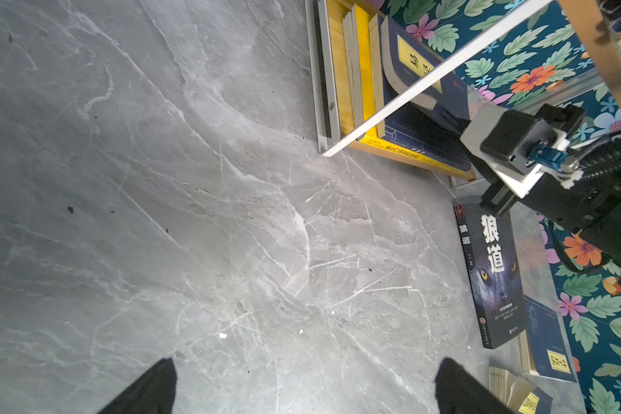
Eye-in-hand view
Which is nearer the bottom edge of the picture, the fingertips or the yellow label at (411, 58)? The fingertips
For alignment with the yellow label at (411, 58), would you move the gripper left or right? Right
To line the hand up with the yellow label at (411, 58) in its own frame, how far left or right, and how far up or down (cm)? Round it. Right 12 centimetres, up 11 centimetres
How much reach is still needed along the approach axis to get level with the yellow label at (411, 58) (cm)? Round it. 28 centimetres
